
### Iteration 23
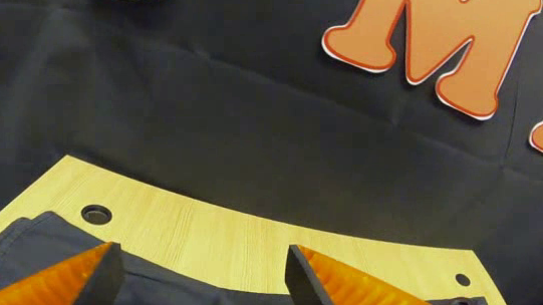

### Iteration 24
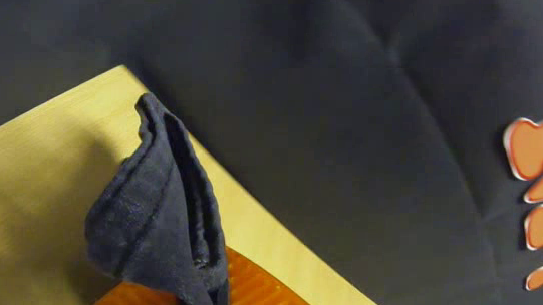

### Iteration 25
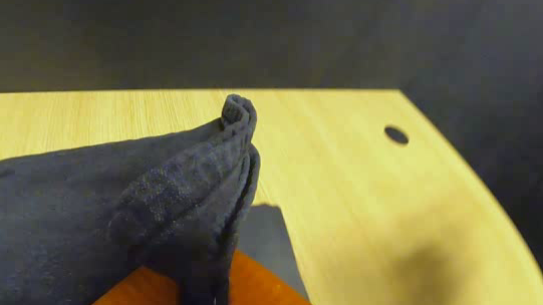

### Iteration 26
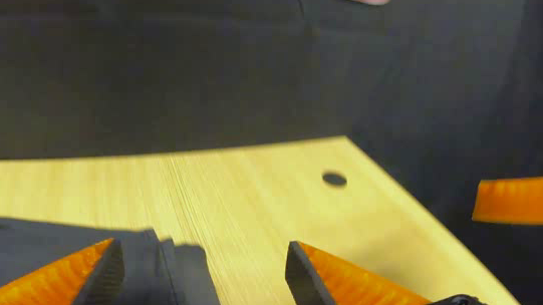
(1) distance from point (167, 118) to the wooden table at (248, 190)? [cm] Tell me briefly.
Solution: 21.6 centimetres or so.
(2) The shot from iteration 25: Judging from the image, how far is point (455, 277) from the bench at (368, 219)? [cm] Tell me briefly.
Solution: They're about 18.5 centimetres apart.
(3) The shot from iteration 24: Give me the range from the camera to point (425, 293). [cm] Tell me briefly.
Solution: Maybe 66.5 centimetres.
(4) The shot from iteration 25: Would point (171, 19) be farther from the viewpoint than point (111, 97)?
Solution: no
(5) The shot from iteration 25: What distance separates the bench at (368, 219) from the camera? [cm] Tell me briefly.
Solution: The bench at (368, 219) sits about 44.0 centimetres away.
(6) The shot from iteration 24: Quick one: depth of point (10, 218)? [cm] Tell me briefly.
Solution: It's roughly 21.0 centimetres from the lens.
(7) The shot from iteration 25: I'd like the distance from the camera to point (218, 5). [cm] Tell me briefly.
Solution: 38.2 centimetres.
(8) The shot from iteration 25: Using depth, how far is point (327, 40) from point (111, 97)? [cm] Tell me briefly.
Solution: Looks like 37.6 centimetres.
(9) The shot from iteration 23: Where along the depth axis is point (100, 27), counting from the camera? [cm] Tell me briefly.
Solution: I'd estimate 49.9 centimetres.
